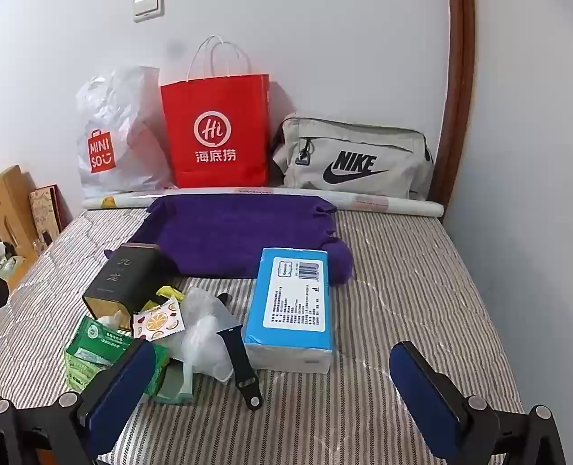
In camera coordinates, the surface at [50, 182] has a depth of 28.8 inches.
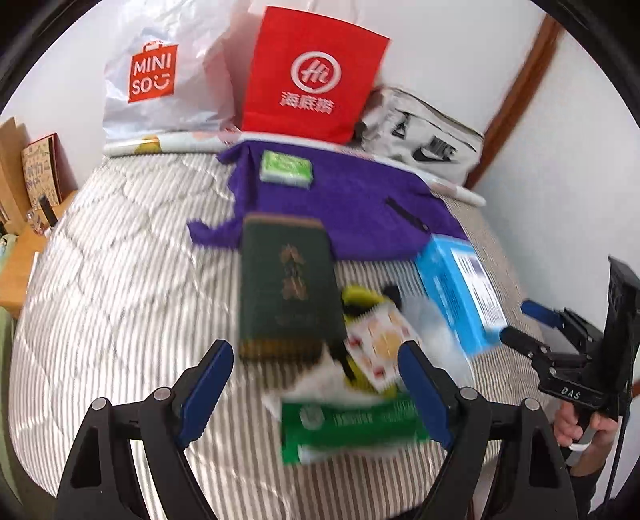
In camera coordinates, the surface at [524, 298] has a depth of 16.3 inches.
